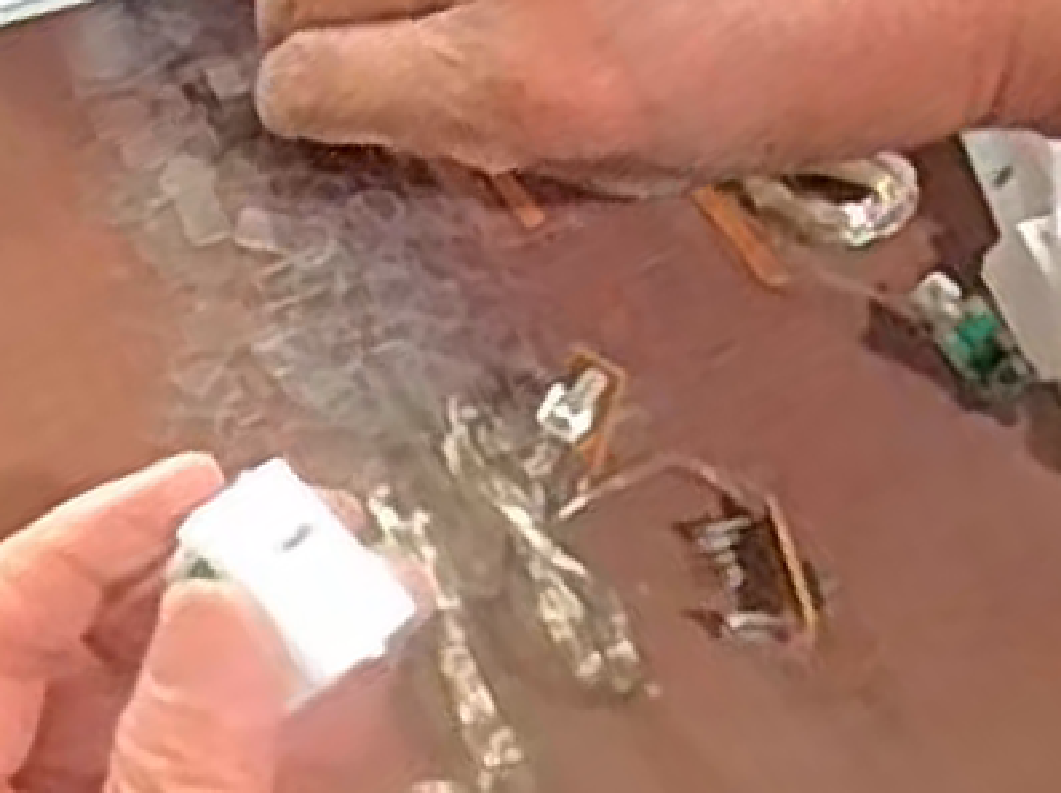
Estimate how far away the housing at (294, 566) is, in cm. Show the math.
Edge pixels: (211, 497), (378, 660)
Actual span: about 3.0 cm
Span in pixels = sqrt((378 - 211)^2 + (660 - 497)^2) = 233 px
Focal length: about 2040 px
Distance = focal length * actual span / span in pixels = 2040 * 3.0 / 233 = 26.3 cm
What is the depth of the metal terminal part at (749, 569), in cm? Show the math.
Edge pixels: (730, 495), (730, 640)
Actual span: about 2.3 cm
Span in pixels = 640 - 495 = 145 px
Distance = focal length * actual span / span in pixels = 2040 * 2.3 / 145 = 32.4 cm
